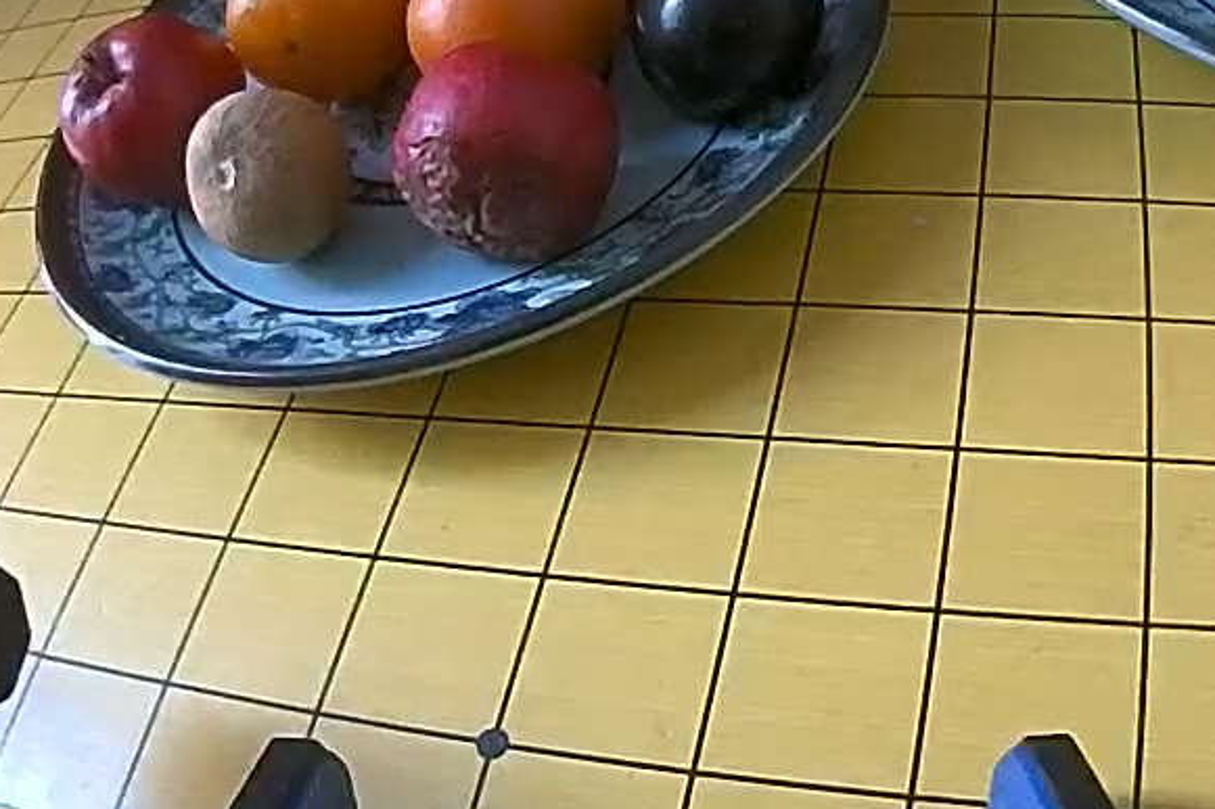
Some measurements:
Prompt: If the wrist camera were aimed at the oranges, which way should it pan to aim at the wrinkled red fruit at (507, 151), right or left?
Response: right

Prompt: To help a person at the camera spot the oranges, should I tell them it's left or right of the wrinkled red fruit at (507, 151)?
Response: left

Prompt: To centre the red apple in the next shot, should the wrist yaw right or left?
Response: left

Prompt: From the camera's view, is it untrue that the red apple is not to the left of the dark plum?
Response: yes

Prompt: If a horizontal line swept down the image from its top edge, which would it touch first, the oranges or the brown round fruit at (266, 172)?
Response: the oranges

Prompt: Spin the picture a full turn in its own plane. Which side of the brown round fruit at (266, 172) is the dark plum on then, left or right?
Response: right

